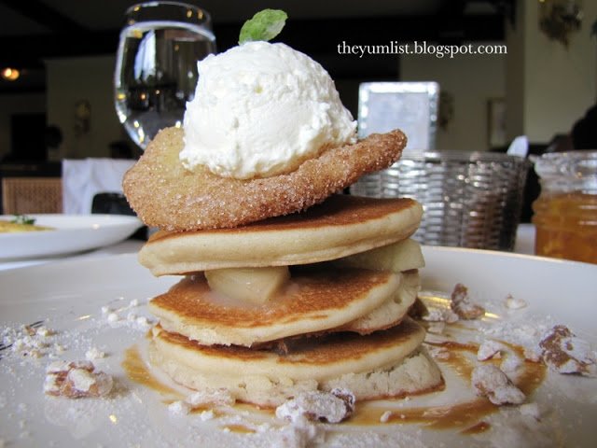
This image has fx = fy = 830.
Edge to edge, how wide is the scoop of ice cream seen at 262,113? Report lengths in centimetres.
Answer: 5.5
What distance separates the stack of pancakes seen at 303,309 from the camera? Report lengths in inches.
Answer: 10.7
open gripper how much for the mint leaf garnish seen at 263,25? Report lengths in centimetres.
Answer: 1.1
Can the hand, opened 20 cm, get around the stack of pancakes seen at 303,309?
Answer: Yep.
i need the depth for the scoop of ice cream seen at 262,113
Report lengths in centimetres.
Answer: 29.0
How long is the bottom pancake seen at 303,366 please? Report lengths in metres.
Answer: 0.094
